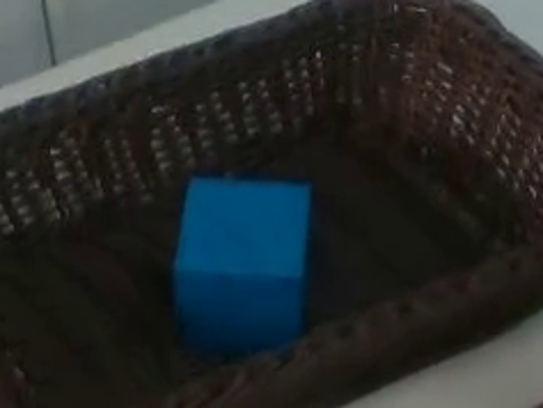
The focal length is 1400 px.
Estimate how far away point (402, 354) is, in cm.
54.3
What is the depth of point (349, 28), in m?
0.66
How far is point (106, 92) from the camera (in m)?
0.62
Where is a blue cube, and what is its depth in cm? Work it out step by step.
Position in the image: (246, 228)
Endpoints: (175, 265), (305, 270)
Apparent size = √((305 - 175)² + (270 - 265)²) = 130 px
Actual size ≈ 5.0 cm
Distance from the camera = focal length · actual size / apparent size = 1400 · 5.0 / 130 = 53.8 cm
